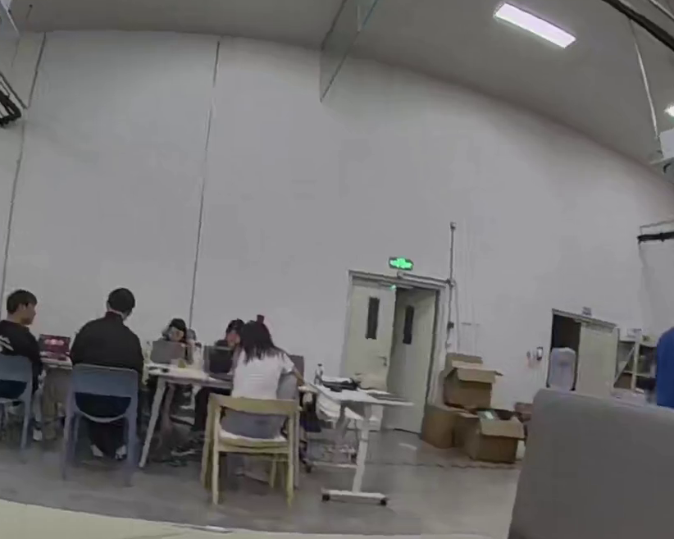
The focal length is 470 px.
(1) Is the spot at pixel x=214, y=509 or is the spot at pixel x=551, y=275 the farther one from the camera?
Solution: The spot at pixel x=551, y=275.
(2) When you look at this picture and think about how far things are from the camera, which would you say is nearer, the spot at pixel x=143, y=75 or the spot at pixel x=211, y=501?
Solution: The spot at pixel x=211, y=501.
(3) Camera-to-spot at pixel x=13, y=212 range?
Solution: Roughly 5.16 m.
